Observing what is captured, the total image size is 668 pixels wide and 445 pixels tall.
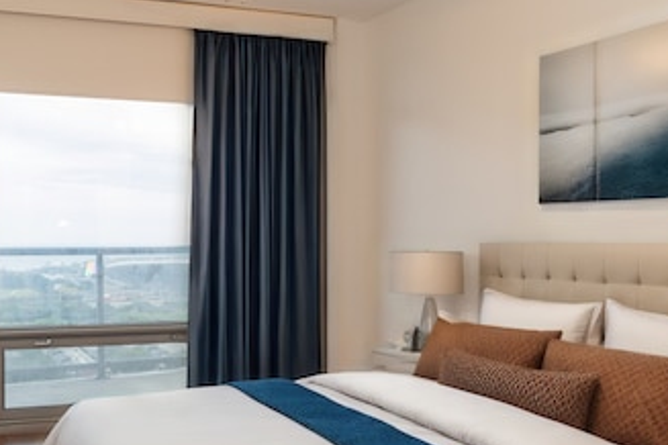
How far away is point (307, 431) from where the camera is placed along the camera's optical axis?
2.63 metres

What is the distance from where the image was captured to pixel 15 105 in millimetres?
4623

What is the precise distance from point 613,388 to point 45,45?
3.77 metres

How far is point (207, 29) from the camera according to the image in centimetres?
492

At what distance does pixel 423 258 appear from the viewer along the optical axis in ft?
13.8

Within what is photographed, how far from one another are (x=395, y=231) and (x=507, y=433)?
111 inches

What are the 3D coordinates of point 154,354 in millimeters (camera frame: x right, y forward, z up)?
(-1242, 5042, -908)

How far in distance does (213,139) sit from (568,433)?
3.23m

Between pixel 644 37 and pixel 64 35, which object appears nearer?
pixel 644 37

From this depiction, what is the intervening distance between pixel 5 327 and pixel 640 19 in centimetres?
396

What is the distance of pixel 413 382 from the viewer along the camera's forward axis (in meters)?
3.11

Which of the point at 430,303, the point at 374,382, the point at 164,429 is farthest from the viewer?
the point at 430,303

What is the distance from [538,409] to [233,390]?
51.6 inches

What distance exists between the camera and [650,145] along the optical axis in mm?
3261

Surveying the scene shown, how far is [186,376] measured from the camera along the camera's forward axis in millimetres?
4953

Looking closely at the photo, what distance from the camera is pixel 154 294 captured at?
5000 mm

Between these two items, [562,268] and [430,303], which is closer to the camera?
[562,268]

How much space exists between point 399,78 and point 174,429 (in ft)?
10.4

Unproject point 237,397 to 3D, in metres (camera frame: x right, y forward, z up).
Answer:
(-0.41, 3.16, -0.75)

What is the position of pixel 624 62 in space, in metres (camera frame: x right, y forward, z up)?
(1.26, 3.39, 0.70)

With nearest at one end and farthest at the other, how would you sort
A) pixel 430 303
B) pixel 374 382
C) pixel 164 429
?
pixel 164 429
pixel 374 382
pixel 430 303

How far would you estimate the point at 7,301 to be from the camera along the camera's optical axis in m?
4.62
